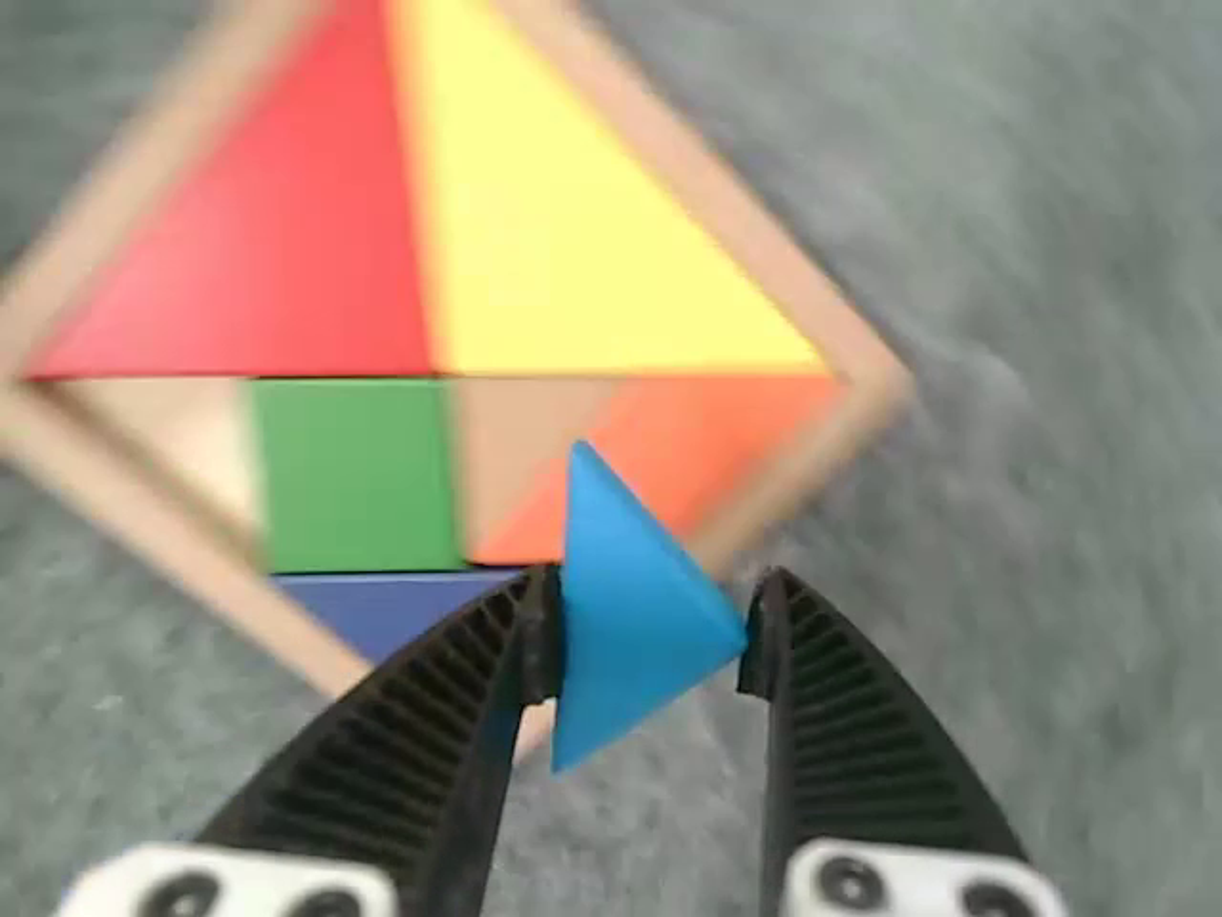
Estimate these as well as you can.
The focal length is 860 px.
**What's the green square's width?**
35 millimeters

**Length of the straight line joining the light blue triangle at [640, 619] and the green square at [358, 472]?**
66 millimeters

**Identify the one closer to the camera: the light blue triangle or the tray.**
the light blue triangle

